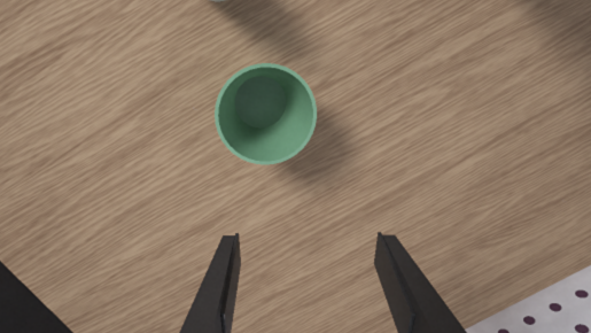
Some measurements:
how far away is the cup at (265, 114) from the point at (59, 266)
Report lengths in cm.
About 29.4 cm
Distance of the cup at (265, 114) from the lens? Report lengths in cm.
About 36.1 cm
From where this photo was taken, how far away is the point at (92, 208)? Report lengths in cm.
About 36.8 cm
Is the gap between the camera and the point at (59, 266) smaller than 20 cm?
No
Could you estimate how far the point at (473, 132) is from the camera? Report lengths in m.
About 0.411 m
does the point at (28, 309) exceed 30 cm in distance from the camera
Yes
